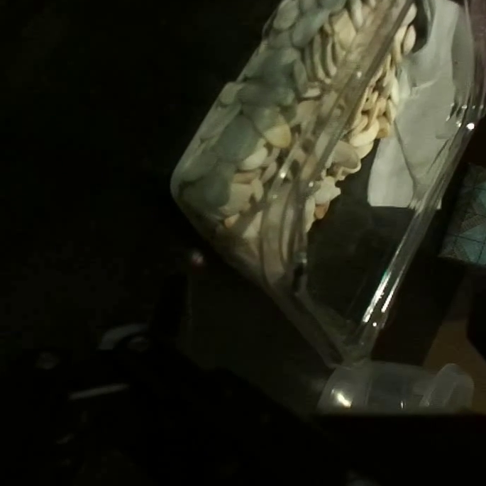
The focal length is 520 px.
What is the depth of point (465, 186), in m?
0.557
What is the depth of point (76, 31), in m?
0.152
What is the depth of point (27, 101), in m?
0.146
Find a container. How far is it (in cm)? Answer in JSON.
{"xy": [376, 388], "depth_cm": 38.0}
